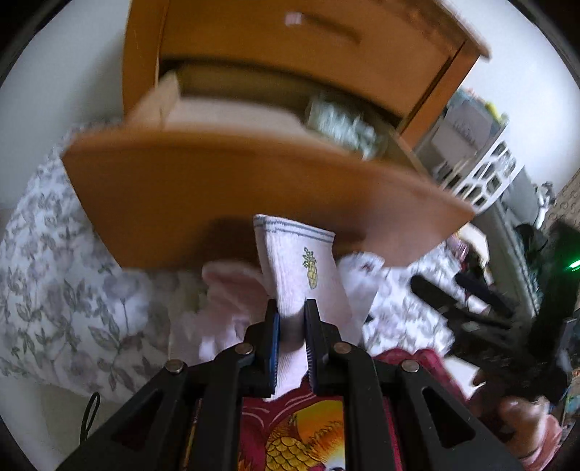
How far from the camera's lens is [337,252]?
0.22m

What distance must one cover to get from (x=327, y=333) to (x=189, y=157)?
0.11 metres

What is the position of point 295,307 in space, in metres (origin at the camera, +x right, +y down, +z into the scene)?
(0.003, 0.032, 0.119)

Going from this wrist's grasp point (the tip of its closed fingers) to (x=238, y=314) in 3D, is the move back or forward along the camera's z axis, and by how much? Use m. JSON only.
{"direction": "forward", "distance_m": 0.053}

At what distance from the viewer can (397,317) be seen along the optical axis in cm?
41.4

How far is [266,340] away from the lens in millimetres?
86

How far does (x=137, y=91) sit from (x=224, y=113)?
0.471ft

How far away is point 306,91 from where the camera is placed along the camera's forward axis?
1.096ft

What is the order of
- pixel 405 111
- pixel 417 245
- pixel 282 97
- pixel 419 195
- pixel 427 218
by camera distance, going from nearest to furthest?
pixel 419 195
pixel 427 218
pixel 417 245
pixel 405 111
pixel 282 97

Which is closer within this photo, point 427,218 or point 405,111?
point 427,218

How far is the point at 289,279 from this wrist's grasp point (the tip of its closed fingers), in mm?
20

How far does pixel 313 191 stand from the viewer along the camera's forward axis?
0.461 ft

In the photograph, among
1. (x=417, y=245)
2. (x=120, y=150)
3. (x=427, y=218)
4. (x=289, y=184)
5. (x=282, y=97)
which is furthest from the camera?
(x=282, y=97)

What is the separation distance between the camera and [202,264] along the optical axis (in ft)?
0.66

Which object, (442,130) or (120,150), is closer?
(120,150)

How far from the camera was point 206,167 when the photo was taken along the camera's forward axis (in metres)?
0.11

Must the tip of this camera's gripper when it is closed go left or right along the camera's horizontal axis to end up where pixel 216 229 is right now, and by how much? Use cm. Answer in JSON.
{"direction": "left", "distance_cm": 5.4}

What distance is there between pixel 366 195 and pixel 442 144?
32.89 inches

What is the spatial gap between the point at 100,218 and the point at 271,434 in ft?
0.60

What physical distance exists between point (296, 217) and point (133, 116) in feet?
0.57

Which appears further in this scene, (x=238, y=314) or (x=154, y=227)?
(x=238, y=314)

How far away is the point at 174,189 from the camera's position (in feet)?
0.38

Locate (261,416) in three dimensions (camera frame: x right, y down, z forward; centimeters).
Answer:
(-1.8, 11.0, 11.5)

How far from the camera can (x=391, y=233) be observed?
207 mm

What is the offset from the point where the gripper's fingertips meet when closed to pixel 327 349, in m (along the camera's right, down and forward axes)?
(0.015, 0.005, -0.050)

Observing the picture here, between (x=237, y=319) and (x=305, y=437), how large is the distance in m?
0.11

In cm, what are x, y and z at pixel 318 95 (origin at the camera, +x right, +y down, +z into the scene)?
(5.5, -29.0, 34.4)
